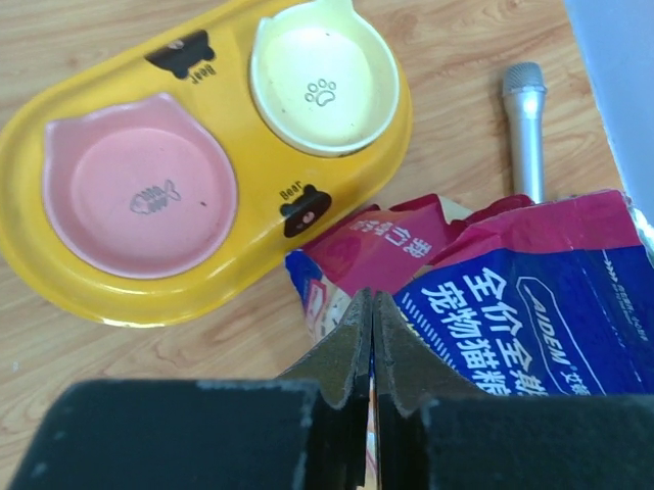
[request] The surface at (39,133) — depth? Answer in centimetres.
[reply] About 31.7 centimetres from the camera.
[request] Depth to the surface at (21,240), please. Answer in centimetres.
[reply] I'd say 33.3 centimetres.
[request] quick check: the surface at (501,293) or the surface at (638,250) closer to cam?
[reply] Pretty sure it's the surface at (638,250).
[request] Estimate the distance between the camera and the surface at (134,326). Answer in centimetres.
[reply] The camera is 36.9 centimetres from the surface at (134,326).
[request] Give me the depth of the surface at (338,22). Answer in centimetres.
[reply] I'd estimate 38.6 centimetres.
